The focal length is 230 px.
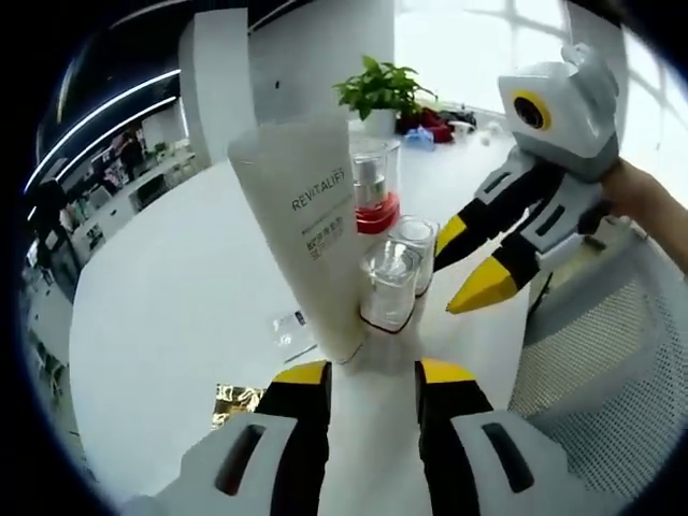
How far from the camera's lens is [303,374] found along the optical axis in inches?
3.56

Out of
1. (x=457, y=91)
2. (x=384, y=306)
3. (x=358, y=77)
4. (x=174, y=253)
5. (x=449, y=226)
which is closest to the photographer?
(x=384, y=306)

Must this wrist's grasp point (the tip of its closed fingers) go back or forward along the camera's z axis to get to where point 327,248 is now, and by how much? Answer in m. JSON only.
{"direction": "back", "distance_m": 0.028}

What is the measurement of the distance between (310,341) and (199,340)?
142 millimetres

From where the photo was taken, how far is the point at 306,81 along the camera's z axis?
6.251 feet

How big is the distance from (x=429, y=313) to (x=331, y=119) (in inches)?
7.97

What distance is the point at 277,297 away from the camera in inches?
9.87

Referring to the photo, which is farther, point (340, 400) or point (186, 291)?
point (186, 291)

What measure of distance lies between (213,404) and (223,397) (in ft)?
0.050

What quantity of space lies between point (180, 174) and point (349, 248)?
3454mm

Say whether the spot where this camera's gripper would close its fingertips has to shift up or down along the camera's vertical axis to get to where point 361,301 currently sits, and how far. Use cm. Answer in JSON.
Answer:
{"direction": "up", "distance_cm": 3.0}

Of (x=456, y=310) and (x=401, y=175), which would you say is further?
(x=401, y=175)

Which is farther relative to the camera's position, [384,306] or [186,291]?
[186,291]

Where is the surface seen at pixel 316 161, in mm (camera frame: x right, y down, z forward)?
(-18, -38, 77)

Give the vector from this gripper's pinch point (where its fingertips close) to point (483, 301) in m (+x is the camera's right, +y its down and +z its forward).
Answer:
(0.074, -0.028, 0.002)

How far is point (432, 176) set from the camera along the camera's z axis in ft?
1.639

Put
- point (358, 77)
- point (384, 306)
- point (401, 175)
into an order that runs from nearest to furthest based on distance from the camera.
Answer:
point (384, 306) < point (401, 175) < point (358, 77)

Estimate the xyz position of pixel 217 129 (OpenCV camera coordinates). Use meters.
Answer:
(-1.593, -1.451, 1.729)

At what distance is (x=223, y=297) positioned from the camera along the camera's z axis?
0.821 ft

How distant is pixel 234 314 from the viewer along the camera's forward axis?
232 mm

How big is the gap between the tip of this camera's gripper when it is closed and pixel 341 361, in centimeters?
4.4

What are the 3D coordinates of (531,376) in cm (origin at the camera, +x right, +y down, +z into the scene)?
(16.9, 11.4, 16.6)

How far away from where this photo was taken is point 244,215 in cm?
40.0

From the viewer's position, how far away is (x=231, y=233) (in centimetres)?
35.5

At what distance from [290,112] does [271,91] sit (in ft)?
1.486

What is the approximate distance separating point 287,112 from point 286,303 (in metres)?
2.952

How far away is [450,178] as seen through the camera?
0.496 m
